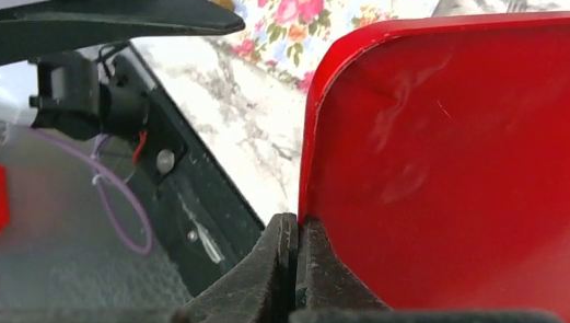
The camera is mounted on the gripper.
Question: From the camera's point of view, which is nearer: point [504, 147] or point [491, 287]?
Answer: Of point [491, 287] and point [504, 147], the one nearer the lens is point [504, 147].

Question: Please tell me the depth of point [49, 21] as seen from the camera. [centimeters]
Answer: The image puts point [49, 21] at a depth of 20.2 cm.

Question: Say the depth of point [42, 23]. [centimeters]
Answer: Looking through the camera, point [42, 23] is about 20.2 cm away.

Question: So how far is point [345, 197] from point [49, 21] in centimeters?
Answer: The 3D distance between point [345, 197] and point [49, 21] comes to 14.5 cm.

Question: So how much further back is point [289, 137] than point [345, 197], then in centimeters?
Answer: The extra depth of point [289, 137] over point [345, 197] is 35.6 cm.

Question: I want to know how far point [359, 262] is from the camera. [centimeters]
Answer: Judging by eye, point [359, 262] is 16.6 cm from the camera.

